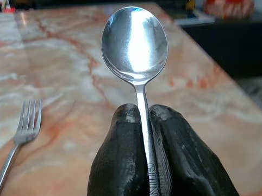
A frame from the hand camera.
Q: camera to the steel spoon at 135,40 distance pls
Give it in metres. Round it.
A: Looks like 0.13 m.
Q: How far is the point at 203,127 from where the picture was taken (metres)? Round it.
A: I'd estimate 0.22 m.
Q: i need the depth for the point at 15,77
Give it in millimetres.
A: Approximately 324 mm.
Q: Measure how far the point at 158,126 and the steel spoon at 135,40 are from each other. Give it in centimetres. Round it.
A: Close to 7 cm.
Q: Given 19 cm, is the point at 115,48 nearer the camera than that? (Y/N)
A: Y
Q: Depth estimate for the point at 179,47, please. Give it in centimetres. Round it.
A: It's 40 cm away.
